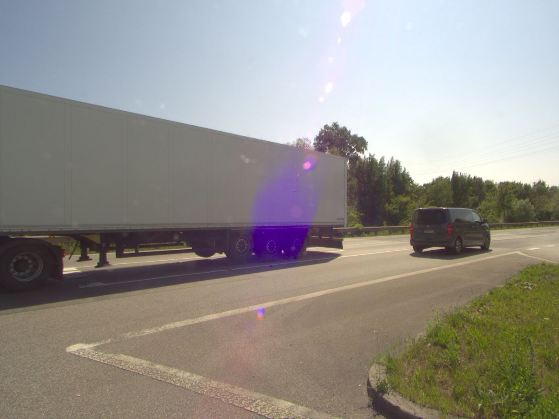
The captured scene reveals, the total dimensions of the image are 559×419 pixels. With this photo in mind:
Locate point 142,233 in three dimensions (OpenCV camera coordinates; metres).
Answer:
(-3.66, 0.61, 9.17)

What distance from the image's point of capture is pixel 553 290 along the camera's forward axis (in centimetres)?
657

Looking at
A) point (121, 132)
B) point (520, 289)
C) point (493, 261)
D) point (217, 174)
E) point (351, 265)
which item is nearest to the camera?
point (520, 289)

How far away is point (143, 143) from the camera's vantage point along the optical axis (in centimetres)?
878

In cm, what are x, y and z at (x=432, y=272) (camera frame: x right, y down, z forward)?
(422, 168, 940)

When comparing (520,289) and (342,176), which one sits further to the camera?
(342,176)

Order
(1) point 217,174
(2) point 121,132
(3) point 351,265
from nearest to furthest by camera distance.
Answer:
1. (2) point 121,132
2. (1) point 217,174
3. (3) point 351,265

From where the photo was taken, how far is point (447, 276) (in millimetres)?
8944

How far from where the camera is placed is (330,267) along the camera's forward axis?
10.6 m

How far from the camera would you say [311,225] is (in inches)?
520

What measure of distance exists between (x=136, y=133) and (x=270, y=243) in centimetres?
545

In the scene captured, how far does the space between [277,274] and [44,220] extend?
556cm

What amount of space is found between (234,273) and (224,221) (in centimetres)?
174

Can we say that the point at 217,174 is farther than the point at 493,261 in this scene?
No

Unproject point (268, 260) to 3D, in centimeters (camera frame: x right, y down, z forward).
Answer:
(-38, 170, 1179)

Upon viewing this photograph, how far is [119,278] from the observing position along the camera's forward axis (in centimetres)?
859

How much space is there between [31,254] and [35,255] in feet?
0.28

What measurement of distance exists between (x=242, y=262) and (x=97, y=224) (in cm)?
488

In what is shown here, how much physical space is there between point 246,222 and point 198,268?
78.9 inches

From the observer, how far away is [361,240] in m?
22.9

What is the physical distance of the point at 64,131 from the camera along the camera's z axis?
759 centimetres

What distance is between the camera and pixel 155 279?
8.45 meters

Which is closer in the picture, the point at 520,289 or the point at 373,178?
the point at 520,289
